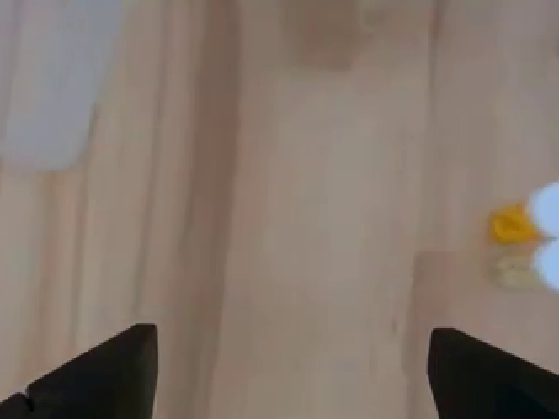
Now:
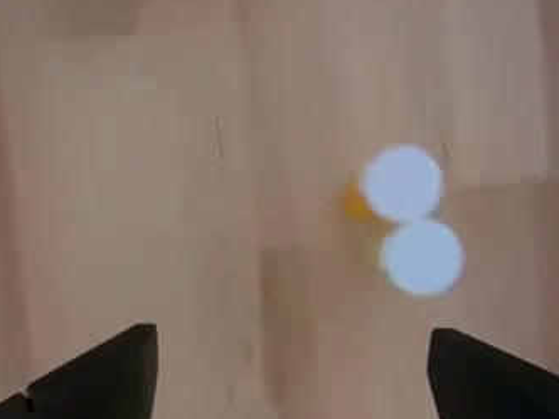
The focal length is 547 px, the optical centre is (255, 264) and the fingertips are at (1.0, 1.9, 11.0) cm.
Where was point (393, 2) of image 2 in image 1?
[547, 85]
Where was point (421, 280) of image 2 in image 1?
out of view
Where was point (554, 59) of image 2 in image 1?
out of view
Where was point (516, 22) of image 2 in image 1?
out of view
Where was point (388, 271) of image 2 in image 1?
[537, 271]
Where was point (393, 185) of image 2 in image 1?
[553, 209]
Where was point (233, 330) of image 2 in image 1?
[385, 309]
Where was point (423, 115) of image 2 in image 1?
out of view
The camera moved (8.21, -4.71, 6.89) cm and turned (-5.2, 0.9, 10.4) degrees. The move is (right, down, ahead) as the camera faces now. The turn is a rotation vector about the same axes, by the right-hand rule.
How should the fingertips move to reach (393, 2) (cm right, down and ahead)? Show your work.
In image 1: (547, 85)
Lens distortion: small
Without the rotation = (547, 85) rotated by (5.2, -0.9, -10.4) degrees = (505, -21)
Shift in x = 505 − 393 = 112 px
Pixels from centre = 505 − 255 = 250 px
Depth = (focal length × move right − pixels from centre × move ahead) ÷ shift = (547 × 8.21 − 250 × 6.89) ÷ 112 = (4490.87 − 1722.5) ÷ 112 = 2768.37 ÷ 112 = 24.7 cm
Right of the camera = (x − centre x) × depth ÷ focal length = (393 − 255) × 24.7 ÷ 547 = 6.2 cm
Down from the camera = (y − centre y) × depth ÷ focal length = (2 − 264) × 24.7 ÷ 547 = -11.8 cm
From the fingertips = (right, down, depth) − fingertips = (6.2, -11.8, 24.7) − (1.0, 1.9, 11.0) = (5.2, -13.7, 13.7) cm
Between the fingers? no
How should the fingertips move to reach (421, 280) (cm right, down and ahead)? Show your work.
In image 1: out of view, so can't triangulate
Depth by eye ≈ 18.6 cm
Right of the camera = (x − centre x) × depth ÷ focal length = (421 − 255) × 18.6 ÷ 547 = 5.6 cm
Down from the camera = (y − centre y) × depth ÷ focal length = (280 − 264) × 18.6 ÷ 547 = 0.5 cm
From the fingertips = (right, down, depth) − fingertips = (5.6, 0.5, 18.6) − (1.0, 1.9, 11.0) = (4.6, -1.4, 7.6) cm
Between the fingers? no
